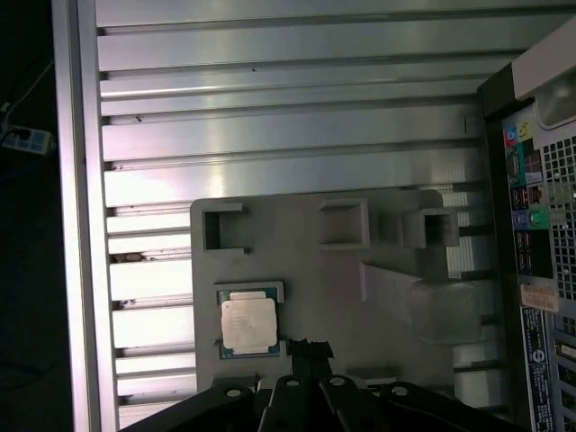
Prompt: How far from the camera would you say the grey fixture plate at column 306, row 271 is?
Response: ~30.0 cm

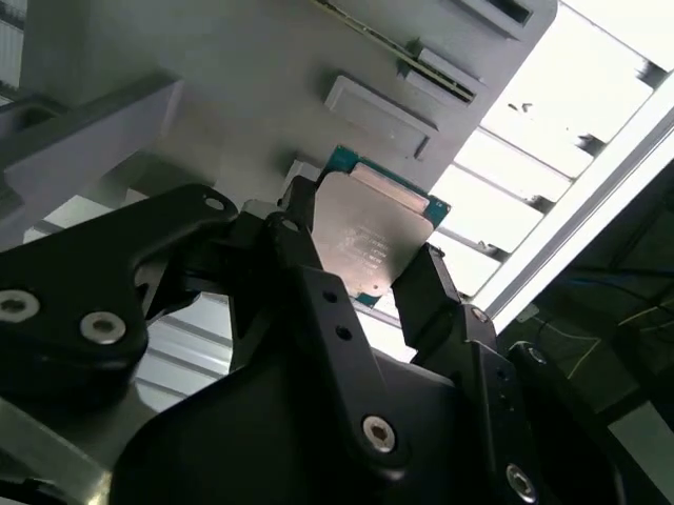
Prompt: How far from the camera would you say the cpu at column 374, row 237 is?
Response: ~14.4 cm

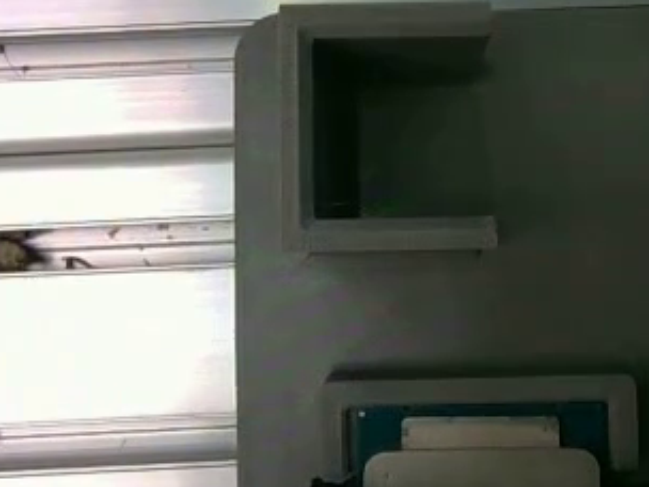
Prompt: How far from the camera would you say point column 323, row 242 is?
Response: ~13.0 cm

